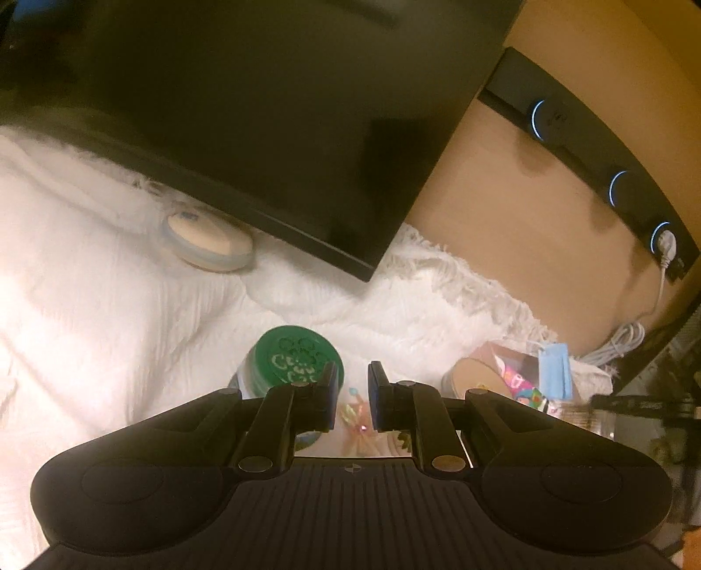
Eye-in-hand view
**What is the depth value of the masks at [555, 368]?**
The depth of the masks at [555, 368] is 372 mm.

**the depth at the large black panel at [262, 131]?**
The large black panel at [262, 131] appears at a camera distance of 273 mm.

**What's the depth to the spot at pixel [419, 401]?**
Relative to the camera, the spot at pixel [419, 401] sits at a depth of 91 mm.

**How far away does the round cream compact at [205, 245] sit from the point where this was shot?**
From the look of it, the round cream compact at [205, 245] is 299 mm from the camera.

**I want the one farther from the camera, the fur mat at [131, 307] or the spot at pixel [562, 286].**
Between the fur mat at [131, 307] and the spot at pixel [562, 286], the object deeper in the scene is the spot at pixel [562, 286].

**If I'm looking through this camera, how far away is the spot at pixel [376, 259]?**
The camera is separated from the spot at pixel [376, 259] by 326 mm.

